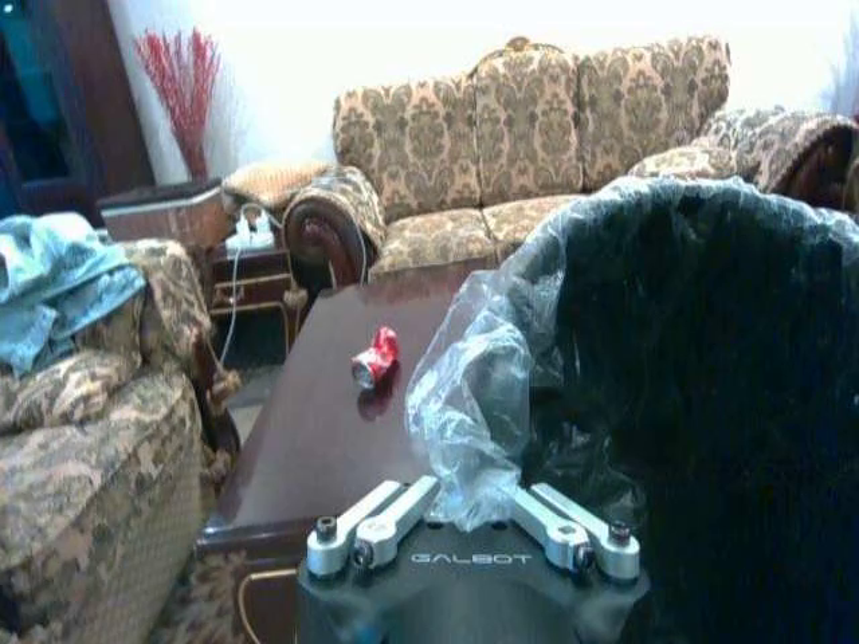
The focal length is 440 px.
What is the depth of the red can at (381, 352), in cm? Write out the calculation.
True span ≈ 11.8 cm
Endpoints: (356, 381), (396, 336)
Span in the image = √((396 - 356)² + (381 - 336)²) = 60 px
Distance from the camera = focal length · true span / span in the image = 440 · 11.8 / 60 = 86.5 cm
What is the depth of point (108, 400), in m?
1.062
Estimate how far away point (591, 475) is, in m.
0.221
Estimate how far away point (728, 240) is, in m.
0.197
